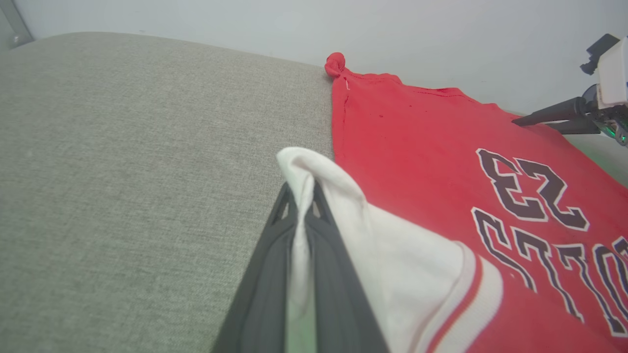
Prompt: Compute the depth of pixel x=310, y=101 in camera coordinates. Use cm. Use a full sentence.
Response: Along the camera's viewing axis, pixel x=310, y=101 is 25.6 cm out.

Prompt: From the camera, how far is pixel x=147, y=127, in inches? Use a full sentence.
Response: From the viewpoint of this photo, pixel x=147, y=127 is 7.3 in away.

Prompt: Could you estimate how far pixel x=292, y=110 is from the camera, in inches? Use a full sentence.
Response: From the lens, pixel x=292, y=110 is about 9.4 in away.

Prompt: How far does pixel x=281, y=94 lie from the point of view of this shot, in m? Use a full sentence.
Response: Pixel x=281, y=94 sits 0.257 m from the camera.

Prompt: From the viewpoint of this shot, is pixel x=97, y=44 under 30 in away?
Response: Yes

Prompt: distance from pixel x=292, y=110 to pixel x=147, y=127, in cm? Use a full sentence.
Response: From pixel x=292, y=110 to pixel x=147, y=127 it is 12.4 cm.

